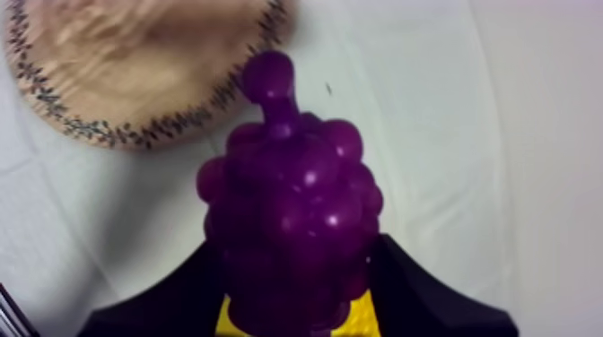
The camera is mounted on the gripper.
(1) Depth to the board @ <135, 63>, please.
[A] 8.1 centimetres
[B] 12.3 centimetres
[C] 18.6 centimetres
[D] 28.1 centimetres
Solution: D
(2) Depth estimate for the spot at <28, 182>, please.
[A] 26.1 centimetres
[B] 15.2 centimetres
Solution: A
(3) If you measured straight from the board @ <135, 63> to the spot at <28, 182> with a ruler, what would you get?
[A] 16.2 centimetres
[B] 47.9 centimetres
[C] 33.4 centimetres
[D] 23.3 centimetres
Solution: A
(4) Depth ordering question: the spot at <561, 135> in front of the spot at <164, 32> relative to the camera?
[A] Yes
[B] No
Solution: B
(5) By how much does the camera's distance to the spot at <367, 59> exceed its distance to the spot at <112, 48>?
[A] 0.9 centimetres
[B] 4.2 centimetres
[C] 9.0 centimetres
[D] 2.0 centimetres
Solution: C
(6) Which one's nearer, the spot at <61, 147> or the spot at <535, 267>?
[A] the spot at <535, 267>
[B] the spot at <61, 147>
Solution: B
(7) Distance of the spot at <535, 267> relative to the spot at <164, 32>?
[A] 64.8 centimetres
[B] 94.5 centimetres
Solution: A
